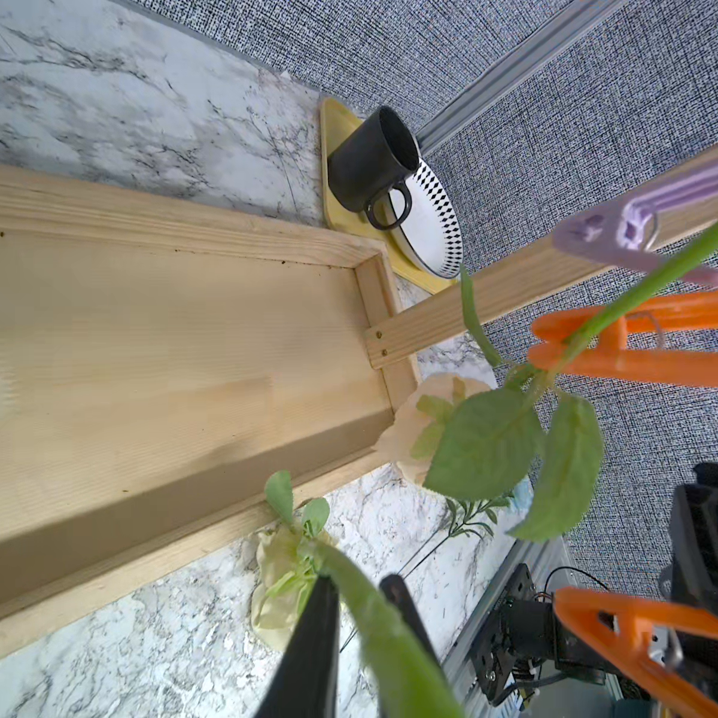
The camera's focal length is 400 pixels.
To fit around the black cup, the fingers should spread 12 cm.
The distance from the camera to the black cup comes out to 47 cm.
